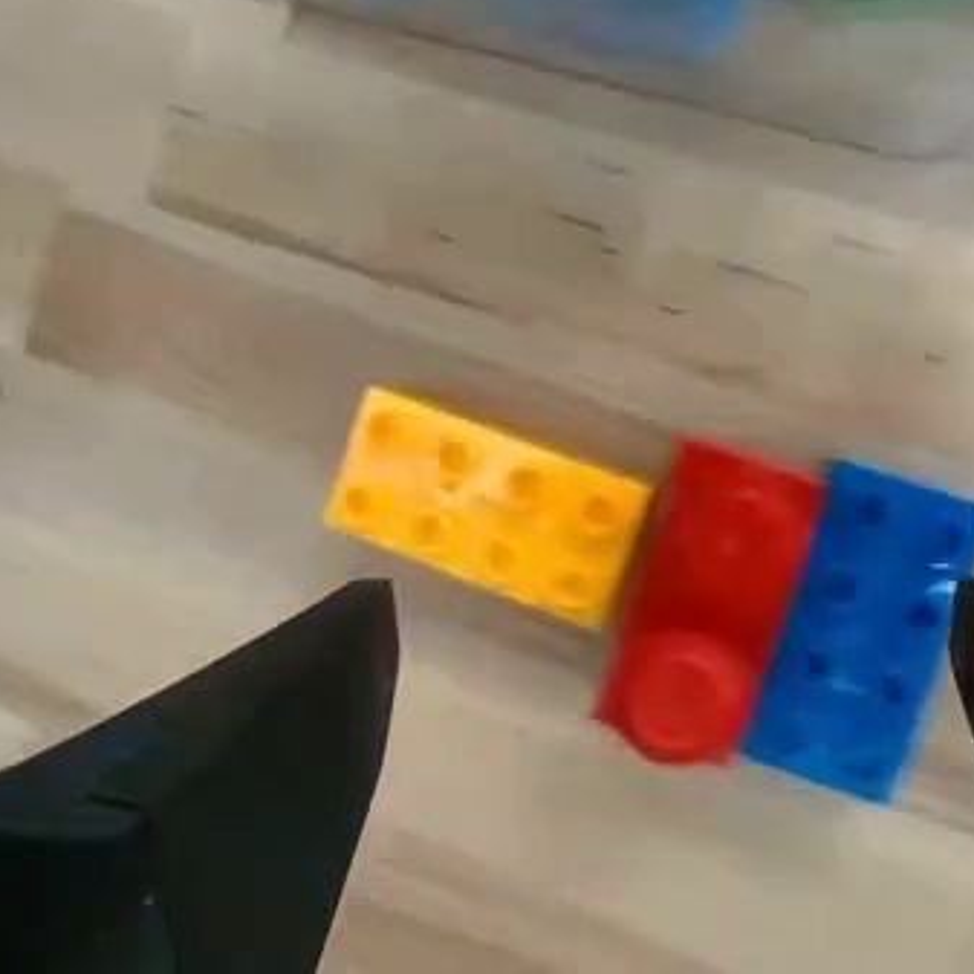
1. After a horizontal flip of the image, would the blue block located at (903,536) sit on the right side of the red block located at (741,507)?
no
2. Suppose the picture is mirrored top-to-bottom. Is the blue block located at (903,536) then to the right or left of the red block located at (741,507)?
right
